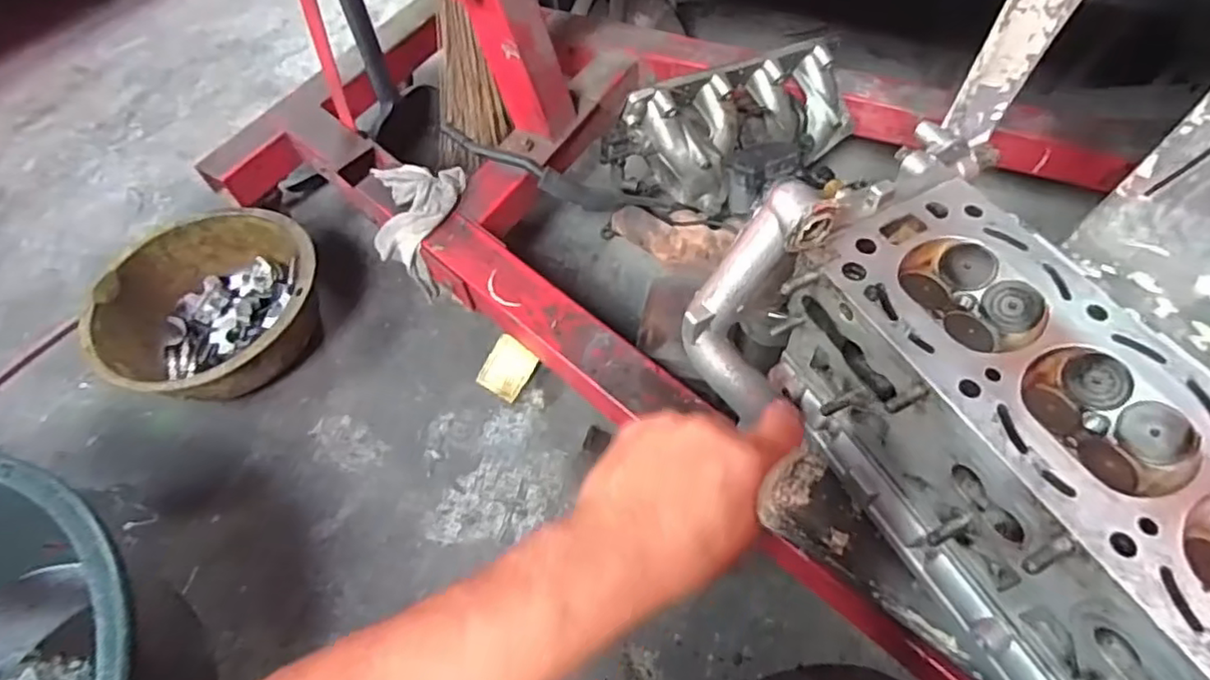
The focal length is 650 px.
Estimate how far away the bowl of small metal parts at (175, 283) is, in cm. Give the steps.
Edge pixels: (79, 319), (319, 319)
Actual size ≈ 36.7 cm
Apparent size = 319 − 79 = 240 px
Distance = focal length × actual size / apparent size = 650 × 36.7 / 240 = 99.4 cm
